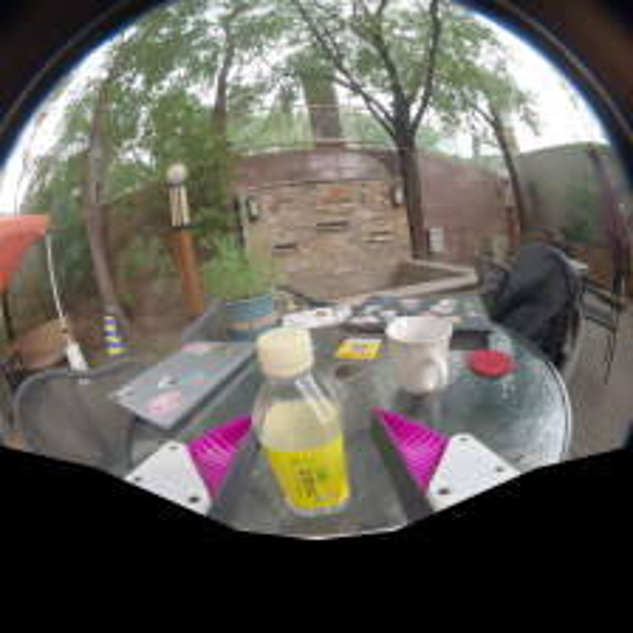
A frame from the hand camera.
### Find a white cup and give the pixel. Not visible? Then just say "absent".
(x=419, y=354)

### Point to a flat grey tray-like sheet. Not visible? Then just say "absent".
(x=170, y=385)

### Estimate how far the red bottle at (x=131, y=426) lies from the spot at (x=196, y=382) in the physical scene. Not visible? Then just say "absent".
absent

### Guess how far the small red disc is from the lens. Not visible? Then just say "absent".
Looks like 34.1 centimeters.

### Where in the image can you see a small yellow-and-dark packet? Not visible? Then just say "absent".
(x=357, y=348)

